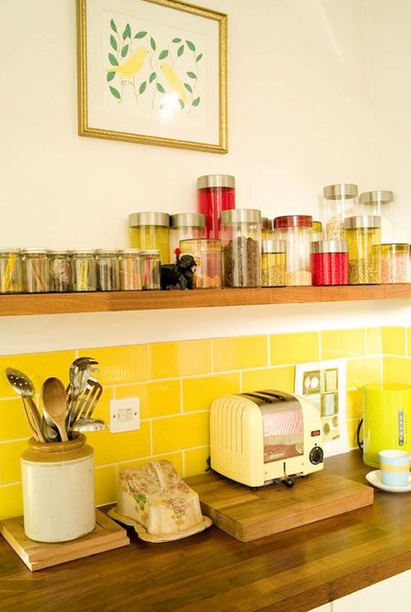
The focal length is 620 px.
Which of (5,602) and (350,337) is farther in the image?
(350,337)

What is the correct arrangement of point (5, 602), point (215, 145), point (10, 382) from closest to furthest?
point (5, 602)
point (10, 382)
point (215, 145)

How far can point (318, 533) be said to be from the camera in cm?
154

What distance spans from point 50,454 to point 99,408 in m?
0.30

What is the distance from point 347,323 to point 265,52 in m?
0.95

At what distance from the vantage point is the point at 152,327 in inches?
71.0

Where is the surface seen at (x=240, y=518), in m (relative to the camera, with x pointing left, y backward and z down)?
(-0.09, -1.53, 0.52)

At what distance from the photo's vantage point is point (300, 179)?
82.3 inches

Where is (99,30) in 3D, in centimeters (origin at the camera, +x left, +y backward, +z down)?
(28, -168, -74)

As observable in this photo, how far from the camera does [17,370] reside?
5.06ft

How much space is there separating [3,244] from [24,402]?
0.40 metres

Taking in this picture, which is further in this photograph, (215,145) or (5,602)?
(215,145)

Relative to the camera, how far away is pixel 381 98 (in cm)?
223

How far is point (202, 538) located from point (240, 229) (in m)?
0.80

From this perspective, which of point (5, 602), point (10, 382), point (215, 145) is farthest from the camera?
point (215, 145)

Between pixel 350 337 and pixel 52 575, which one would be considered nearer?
pixel 52 575

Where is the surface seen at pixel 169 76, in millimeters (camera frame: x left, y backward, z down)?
(105, -1801, -664)

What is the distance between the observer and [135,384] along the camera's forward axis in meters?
1.77

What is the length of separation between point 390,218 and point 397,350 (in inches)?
18.5

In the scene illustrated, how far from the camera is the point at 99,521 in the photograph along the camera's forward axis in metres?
1.56

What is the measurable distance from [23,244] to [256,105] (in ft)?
2.93

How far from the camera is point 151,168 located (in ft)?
5.89

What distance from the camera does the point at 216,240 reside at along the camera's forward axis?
1.62m
